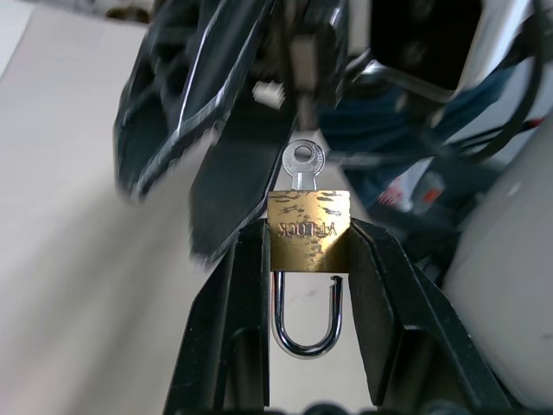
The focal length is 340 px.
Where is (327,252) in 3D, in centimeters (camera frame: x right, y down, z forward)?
(1.5, 1.2, 9.6)

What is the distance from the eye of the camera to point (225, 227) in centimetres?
9.8

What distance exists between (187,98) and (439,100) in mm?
95

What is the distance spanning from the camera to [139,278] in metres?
0.223

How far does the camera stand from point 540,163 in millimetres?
240

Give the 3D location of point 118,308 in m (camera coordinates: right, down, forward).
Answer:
(-0.096, 0.061, 0.206)

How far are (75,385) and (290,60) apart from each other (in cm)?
18.7

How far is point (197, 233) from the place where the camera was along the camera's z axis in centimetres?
9.7

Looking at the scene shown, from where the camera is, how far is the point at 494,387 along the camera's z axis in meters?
0.060

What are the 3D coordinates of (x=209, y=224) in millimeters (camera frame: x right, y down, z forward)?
(-19, 5, 99)

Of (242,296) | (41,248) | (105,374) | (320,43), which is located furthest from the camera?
(41,248)

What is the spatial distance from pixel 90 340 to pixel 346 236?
168mm

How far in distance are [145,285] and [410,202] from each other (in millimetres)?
837

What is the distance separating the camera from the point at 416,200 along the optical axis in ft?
3.033

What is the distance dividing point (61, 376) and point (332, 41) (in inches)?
7.86

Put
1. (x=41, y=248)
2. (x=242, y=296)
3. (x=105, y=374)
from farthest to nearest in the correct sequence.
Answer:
(x=41, y=248)
(x=105, y=374)
(x=242, y=296)

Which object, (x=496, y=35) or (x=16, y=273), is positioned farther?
(x=16, y=273)

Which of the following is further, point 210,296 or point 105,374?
point 105,374

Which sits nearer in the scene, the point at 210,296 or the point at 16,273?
the point at 210,296

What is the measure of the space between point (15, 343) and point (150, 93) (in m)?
0.176

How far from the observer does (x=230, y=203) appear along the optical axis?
10.3 centimetres

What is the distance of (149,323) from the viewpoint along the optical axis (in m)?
0.207

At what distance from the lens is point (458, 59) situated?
0.359ft
